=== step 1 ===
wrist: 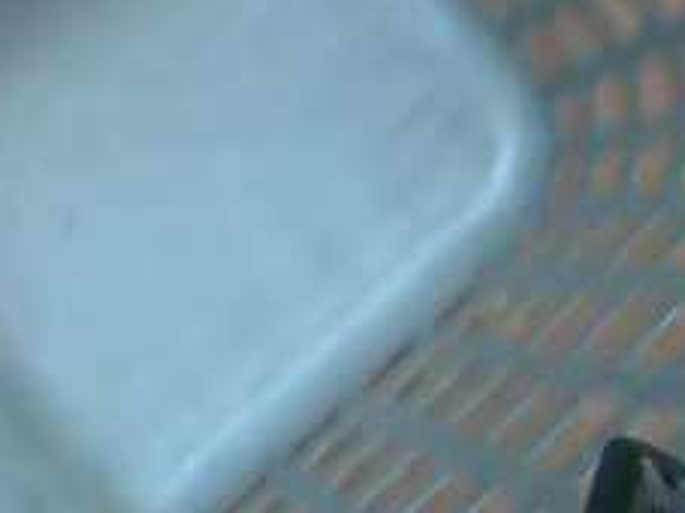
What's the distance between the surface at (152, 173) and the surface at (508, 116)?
14.3 centimeters
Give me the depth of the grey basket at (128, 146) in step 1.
37.3 centimeters
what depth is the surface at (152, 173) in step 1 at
37.5 centimeters
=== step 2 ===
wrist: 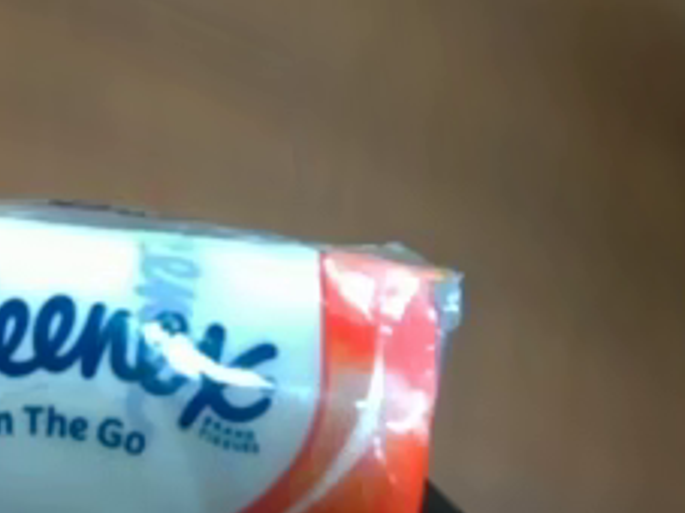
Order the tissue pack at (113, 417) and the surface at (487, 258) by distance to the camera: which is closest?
the tissue pack at (113, 417)
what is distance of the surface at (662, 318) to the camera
72.2 centimeters
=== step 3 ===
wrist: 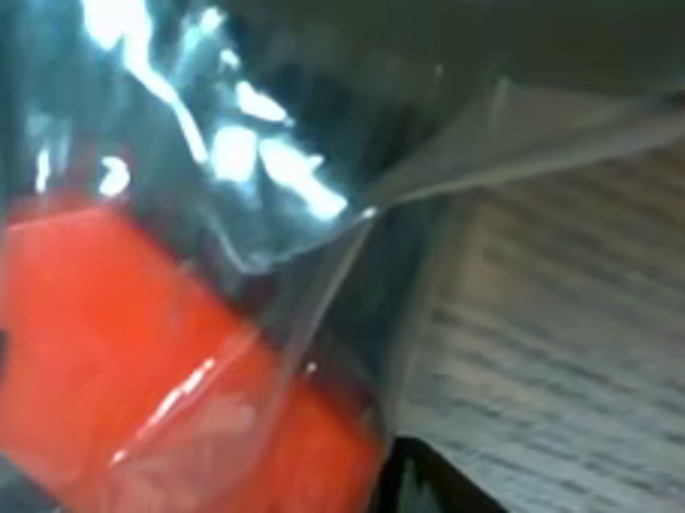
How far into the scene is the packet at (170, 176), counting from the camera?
7.3 centimeters
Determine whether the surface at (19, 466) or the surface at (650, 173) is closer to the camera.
the surface at (19, 466)
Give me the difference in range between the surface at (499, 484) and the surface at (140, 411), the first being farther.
4.3 centimeters
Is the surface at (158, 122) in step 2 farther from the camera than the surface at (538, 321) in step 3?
yes
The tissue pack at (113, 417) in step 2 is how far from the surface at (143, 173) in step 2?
35.2 centimeters
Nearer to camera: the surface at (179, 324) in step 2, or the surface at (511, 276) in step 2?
the surface at (179, 324) in step 2
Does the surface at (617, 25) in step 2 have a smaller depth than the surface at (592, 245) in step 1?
no
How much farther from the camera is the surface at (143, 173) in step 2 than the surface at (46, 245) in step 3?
33.7 centimeters
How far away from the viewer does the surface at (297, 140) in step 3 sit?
7.4 centimeters
